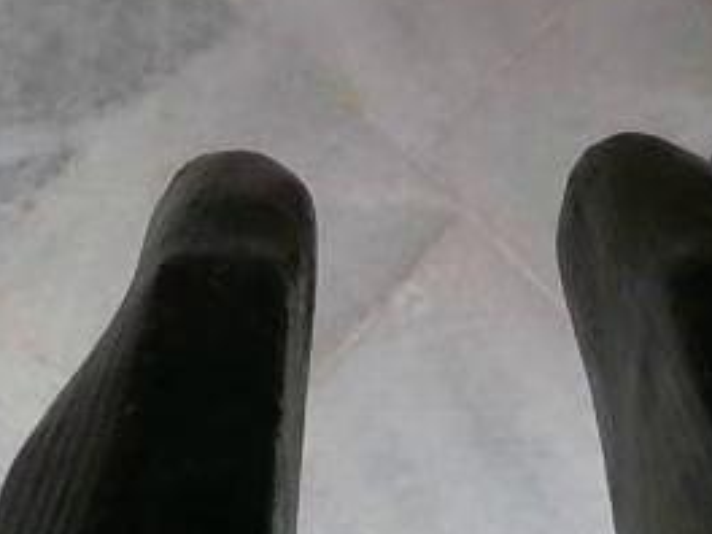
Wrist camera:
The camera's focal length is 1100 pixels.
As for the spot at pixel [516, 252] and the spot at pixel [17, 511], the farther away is the spot at pixel [516, 252].
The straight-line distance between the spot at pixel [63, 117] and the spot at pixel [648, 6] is 37cm.
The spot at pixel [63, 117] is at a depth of 69cm.
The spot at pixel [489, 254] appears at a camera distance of 67cm.
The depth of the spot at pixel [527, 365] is 67cm.
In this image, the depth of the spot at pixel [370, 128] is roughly 66cm.
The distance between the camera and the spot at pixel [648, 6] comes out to 63cm.
